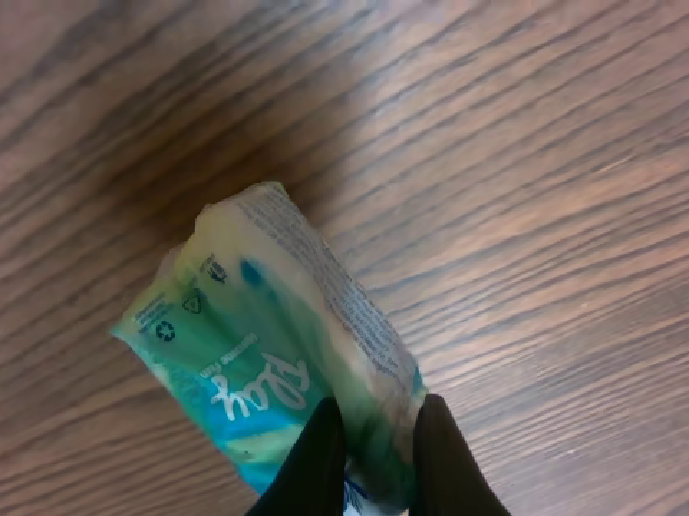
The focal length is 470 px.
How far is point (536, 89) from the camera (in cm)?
14.2
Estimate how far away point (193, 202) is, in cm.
14.1
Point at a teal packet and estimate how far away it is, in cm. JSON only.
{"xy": [256, 328], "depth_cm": 9.0}
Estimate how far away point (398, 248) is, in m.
0.155
